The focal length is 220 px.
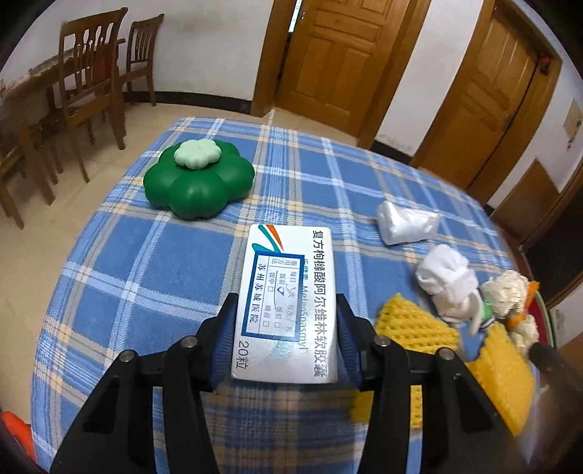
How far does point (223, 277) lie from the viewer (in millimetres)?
140

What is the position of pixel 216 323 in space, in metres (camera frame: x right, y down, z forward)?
(-0.030, 0.034, 0.086)

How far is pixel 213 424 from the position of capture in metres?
0.085

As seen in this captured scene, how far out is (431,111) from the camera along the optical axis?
1.178m

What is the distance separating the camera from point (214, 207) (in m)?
0.159

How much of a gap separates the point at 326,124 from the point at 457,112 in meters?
1.199

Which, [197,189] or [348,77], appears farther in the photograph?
[348,77]

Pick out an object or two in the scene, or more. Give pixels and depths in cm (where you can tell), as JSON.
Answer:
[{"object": "white cloth wad", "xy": [446, 280], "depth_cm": 14.0}, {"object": "blue plaid cloth", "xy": [152, 255], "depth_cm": 13.6}, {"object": "white medicine box", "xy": [286, 302], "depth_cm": 10.5}, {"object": "clear plastic bag", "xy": [406, 222]}, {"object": "green flower-shaped container", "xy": [198, 181], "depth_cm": 15.2}]

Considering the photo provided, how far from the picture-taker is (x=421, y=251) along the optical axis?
19.7 cm

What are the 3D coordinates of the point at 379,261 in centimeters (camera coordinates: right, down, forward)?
(7.6, 1.7, 17.6)

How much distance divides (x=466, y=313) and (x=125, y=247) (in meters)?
0.265

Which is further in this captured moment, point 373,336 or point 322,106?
point 322,106

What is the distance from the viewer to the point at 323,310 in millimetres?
104

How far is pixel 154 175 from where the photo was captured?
150 mm

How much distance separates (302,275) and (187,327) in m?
0.074

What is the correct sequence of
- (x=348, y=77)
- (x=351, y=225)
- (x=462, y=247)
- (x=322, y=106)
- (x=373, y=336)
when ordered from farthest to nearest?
(x=322, y=106)
(x=348, y=77)
(x=462, y=247)
(x=351, y=225)
(x=373, y=336)

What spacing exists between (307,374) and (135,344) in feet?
0.324

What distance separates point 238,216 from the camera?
17.4 cm
